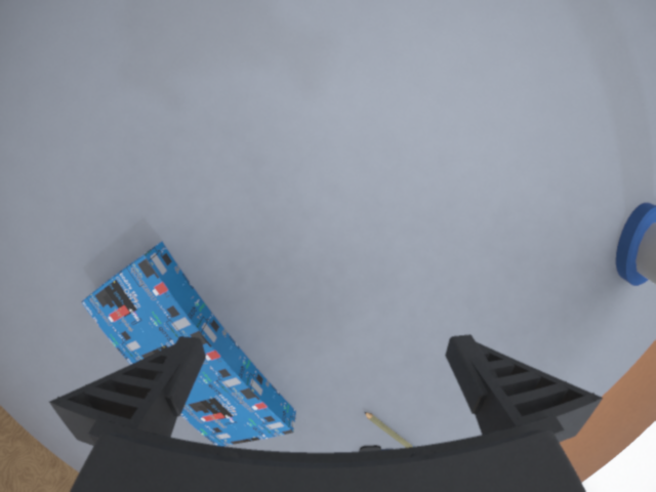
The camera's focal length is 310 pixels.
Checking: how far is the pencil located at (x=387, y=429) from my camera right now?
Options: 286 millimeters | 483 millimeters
286 millimeters
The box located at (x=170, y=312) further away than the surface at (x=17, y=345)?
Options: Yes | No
No
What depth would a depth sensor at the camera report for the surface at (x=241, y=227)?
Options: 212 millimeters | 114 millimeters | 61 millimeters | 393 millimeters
212 millimeters
